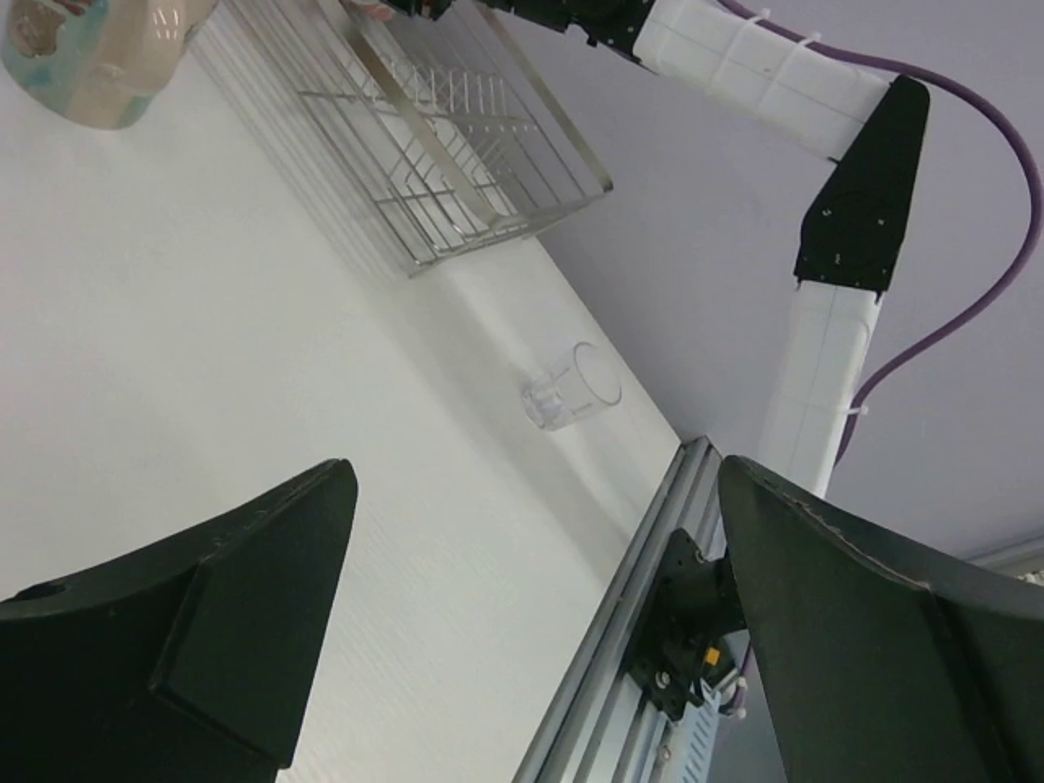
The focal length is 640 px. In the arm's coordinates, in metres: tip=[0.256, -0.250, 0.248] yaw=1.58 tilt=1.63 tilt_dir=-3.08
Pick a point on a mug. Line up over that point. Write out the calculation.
Mug: at (95, 61)
Where the gripper would land: (167, 714)
Error right in the picture ≈ -0.179 m
Error up in the picture ≈ 0.277 m
Picture right, in the arm's axes = (cos(yaw), sin(yaw)) = (cos(1.58), sin(1.58)) = (-0.009, 1.000)
Picture up, in the arm's axes = (-sin(yaw), cos(yaw)) = (-1.000, -0.009)
Move = error right × picture right + error up × picture up = -0.179 × (-0.009, 1.000) + 0.277 × (-1.000, -0.009) = (-0.275, -0.181) m
New position = tip + move = (0.256, -0.250) + (-0.275, -0.181) = (-0.019, -0.431) m
Distance to move = √((-0.275)² + (-0.181)²) = 0.329 m
Lined up to begin with (within 0.02 m)? 0.329 ≥ 0.02, so no
